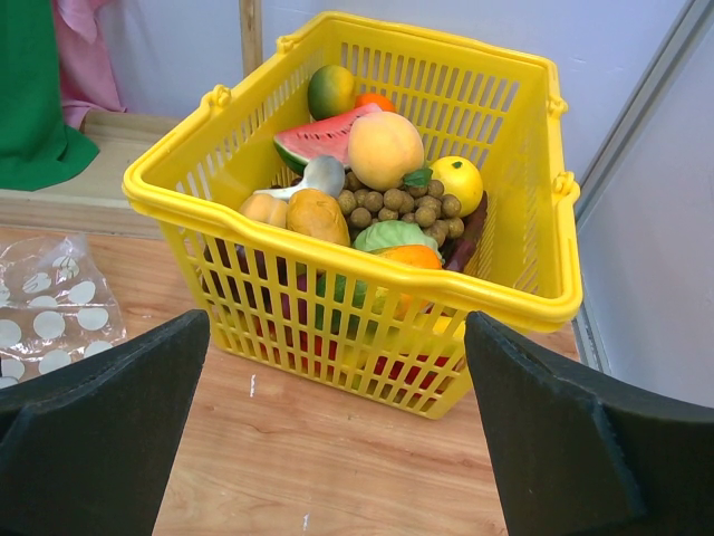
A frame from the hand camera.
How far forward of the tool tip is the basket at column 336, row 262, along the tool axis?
about 9.7 centimeters
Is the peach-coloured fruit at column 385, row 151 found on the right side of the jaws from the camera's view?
yes
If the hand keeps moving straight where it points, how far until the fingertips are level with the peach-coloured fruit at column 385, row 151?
about 28.5 centimeters
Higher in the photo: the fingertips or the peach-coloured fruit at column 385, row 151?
the peach-coloured fruit at column 385, row 151
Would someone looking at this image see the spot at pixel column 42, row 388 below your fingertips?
yes
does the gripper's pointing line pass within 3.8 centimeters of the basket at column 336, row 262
no
